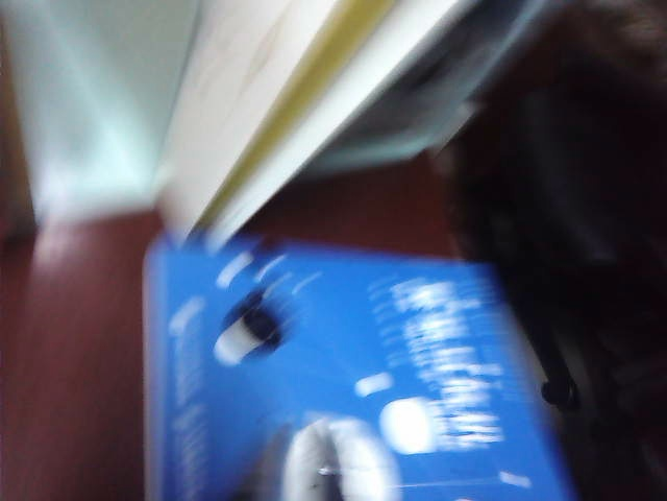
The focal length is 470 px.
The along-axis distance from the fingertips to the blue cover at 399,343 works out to 15.5cm.
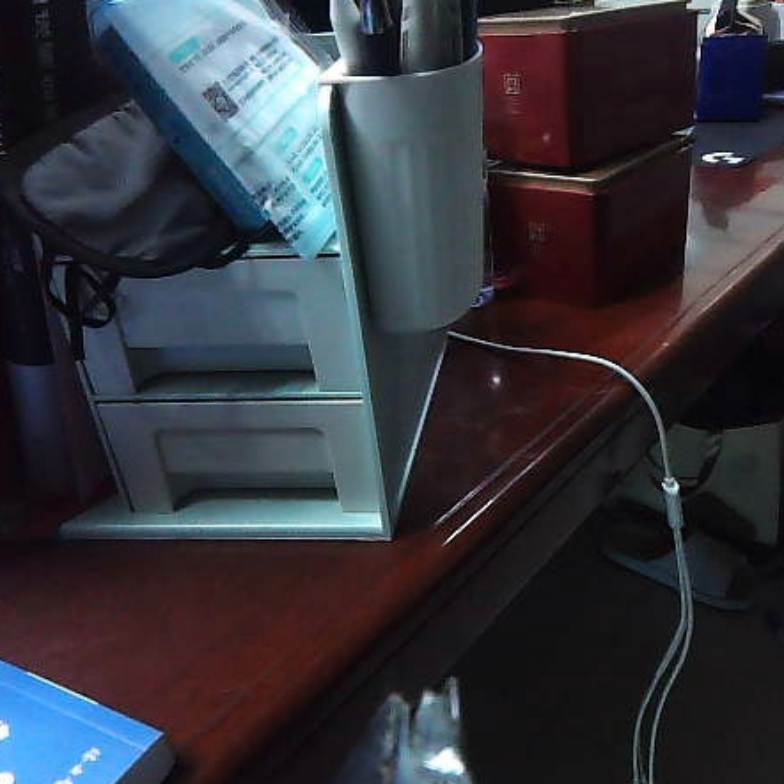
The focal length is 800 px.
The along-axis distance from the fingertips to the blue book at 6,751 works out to 9.3cm.
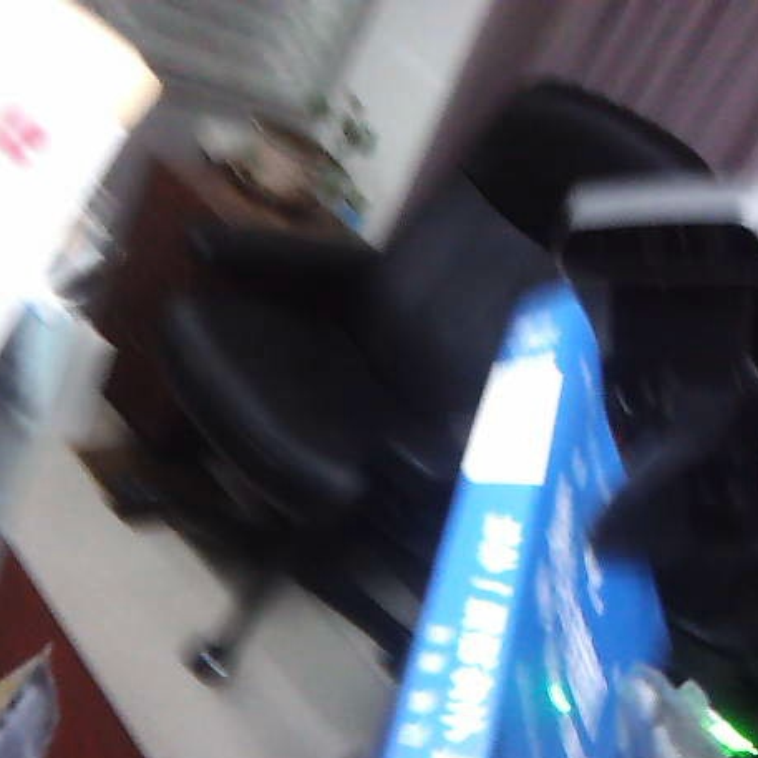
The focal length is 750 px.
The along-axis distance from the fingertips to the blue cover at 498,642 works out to 2.7cm.
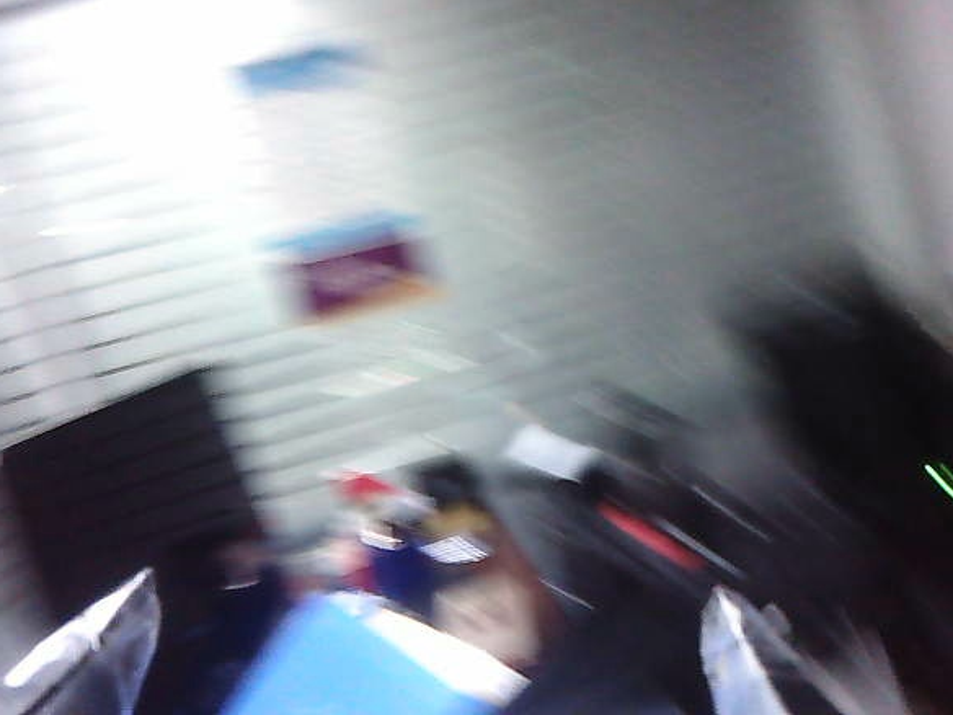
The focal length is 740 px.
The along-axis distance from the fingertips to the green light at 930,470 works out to 14.2cm.
